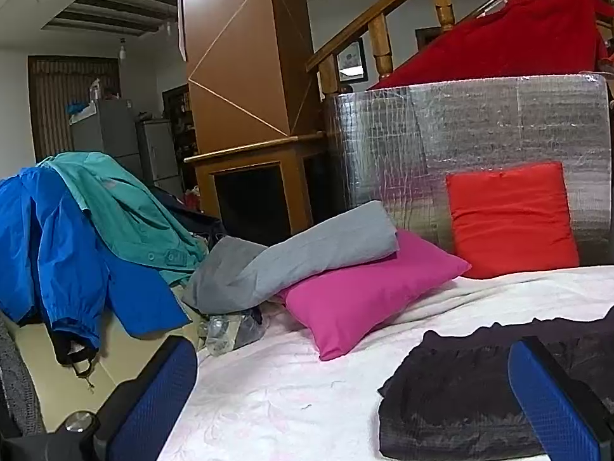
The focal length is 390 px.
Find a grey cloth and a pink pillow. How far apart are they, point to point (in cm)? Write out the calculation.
Grey cloth: pixel (298, 257), depth ≈ 88.9 cm
Pink pillow: pixel (368, 289), depth ≈ 81.0 cm
Offset across the image ≈ 16.9 cm
Depth offset = 88.9 − 81.0 = 7.9 cm
Straight-line distance = √(offset across the image² + depth offset²) = √(16.9² + 7.9²) = 18.7 cm
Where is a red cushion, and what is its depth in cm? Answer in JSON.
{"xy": [508, 219], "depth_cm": 115.3}
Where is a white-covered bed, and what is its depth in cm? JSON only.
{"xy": [285, 447], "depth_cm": 52.6}
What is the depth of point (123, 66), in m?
4.171
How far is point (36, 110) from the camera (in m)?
3.120
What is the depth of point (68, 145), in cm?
358.3
